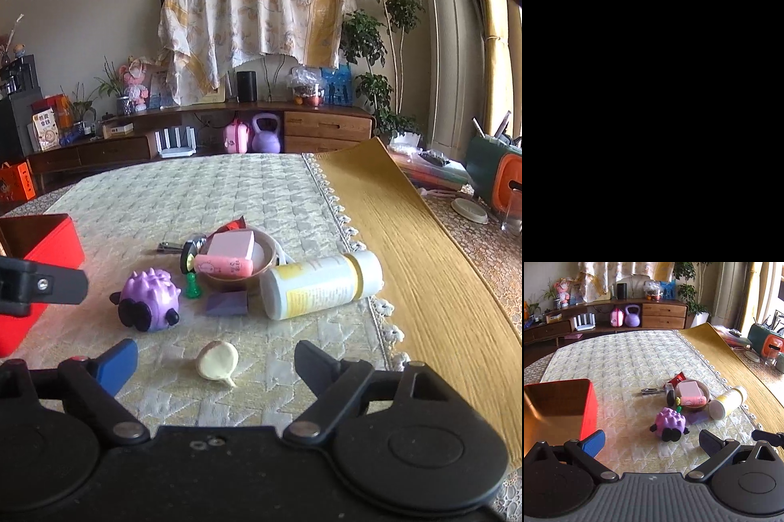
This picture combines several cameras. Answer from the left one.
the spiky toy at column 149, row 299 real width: 2.2 inches
